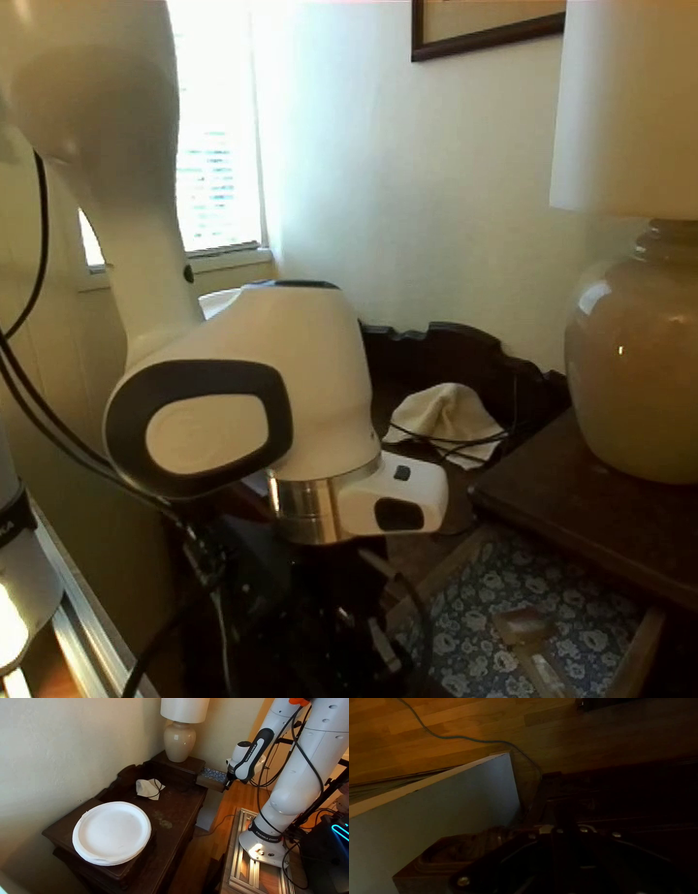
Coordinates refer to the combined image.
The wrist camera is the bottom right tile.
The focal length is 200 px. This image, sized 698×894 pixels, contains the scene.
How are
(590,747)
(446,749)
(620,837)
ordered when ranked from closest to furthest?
(620,837), (590,747), (446,749)

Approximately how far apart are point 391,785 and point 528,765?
2.830ft

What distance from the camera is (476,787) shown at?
27.74 inches

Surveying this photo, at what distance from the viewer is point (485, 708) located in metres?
1.051

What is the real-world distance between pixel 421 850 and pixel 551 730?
81.8cm

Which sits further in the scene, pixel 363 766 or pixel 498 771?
pixel 363 766

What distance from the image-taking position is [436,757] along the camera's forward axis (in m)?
1.198

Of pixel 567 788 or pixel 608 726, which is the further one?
pixel 608 726

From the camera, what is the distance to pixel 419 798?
17.75 inches

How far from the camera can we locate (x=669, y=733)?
0.909m

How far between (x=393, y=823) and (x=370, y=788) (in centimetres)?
116.9

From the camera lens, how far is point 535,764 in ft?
3.568

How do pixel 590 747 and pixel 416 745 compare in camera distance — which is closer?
pixel 590 747

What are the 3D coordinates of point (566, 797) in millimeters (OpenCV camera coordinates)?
(142, 1, 672)

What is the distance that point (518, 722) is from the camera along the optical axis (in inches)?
40.82

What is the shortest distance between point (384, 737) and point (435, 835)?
1.101m

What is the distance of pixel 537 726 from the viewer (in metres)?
1.024

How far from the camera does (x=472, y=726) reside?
1.096m

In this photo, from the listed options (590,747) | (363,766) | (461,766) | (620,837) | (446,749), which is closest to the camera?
(620,837)

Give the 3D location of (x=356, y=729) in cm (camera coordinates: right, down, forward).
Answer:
(-107.7, -43.3, 128.3)

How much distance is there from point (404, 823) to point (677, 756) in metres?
1.121

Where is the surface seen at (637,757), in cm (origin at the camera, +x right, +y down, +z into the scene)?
(54.8, -19.3, 97.3)

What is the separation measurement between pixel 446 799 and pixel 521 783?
63.3 centimetres
